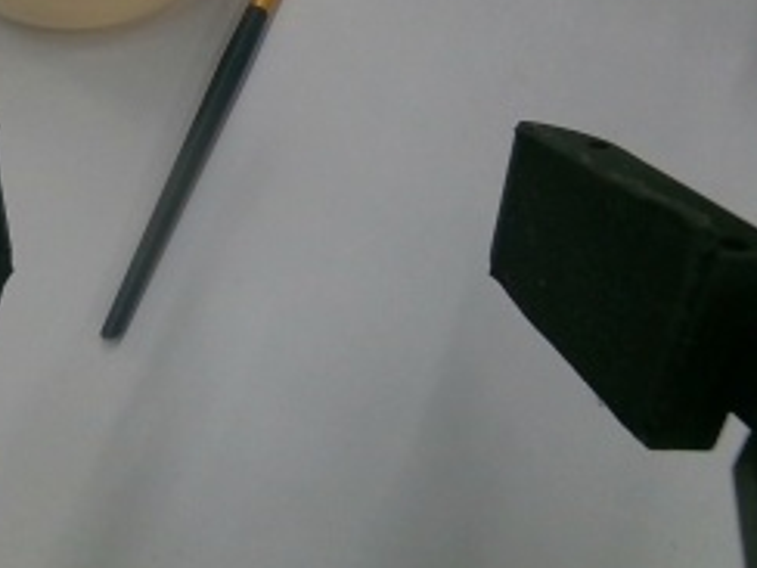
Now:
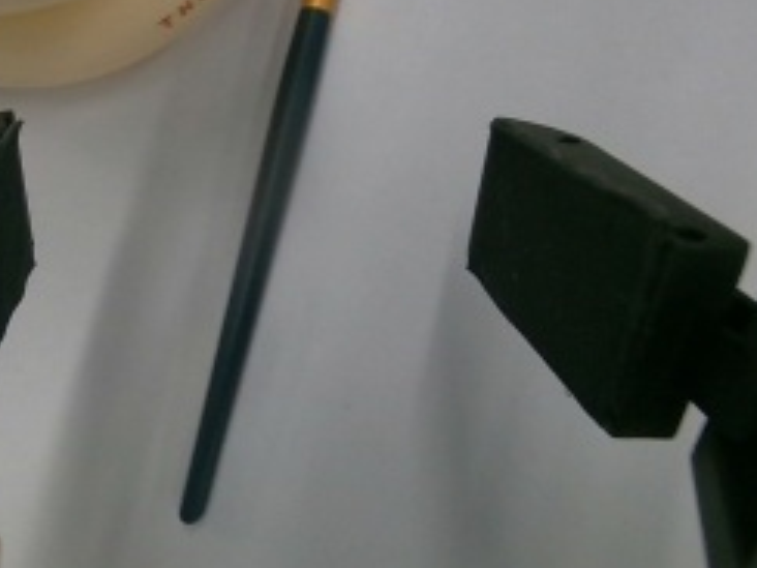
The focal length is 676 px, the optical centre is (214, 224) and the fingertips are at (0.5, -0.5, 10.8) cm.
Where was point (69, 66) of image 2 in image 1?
[78, 11]
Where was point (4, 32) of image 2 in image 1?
out of view
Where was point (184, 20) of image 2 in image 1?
out of view
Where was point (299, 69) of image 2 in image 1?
[232, 59]
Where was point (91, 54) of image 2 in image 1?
[94, 4]
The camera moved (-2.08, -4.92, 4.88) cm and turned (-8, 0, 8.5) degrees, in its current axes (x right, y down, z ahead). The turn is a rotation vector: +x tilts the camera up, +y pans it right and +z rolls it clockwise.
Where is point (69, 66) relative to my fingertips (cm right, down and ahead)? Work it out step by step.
Same point in image 1: (78, 11)
Lens distortion: small
Without the rotation = (78, 11) rotated by (8, 0, -8.5) degrees = (32, -74)
Shift in y = -74 − 66 = -140 px
Pixels from centre = -74 − 224 = -298 px
Depth = (focal length × move down − pixels from centre × move ahead) / shift = (676 × (-4.92) − (-298) × 4.88) / (-140) = (-3325.92 − (-1454.24)) / (-140) = -1871.68 / (-140) = 13.4 cm
Right of the camera = (x − centre x) × depth / focal length = (69 − 214) × 13.4 / 676 = -2.9 cm
Down from the camera = (y − centre y) × depth / focal length = (66 − 224) × 13.4 / 676 = -3.1 cm
Offset = (right, down, depth) − fingertips = (-2.9, -3.1, 13.4) − (0.5, -0.5, 10.8) = (-3.4, -2.6, 2.6) cm
Would the fingertips close on that exact spot? no
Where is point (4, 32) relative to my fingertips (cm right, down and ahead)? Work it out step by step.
Same point in image 1: out of view, so can't triangulate
Depth by eye ≈ 12.0 cm
Right of the camera = (x − centre x) × depth / focal length = (4 − 214) × 12.0 / 676 = -3.7 cm
Down from the camera = (y − centre y) × depth / focal length = (32 − 224) × 12.0 / 676 = -3.4 cm
Offset = (right, down, depth) − fingertips = (-3.7, -3.4, 12.0) − (0.5, -0.5, 10.8) = (-4.2, -2.9, 1.2) cm
Would the fingertips close on that exact spot? no
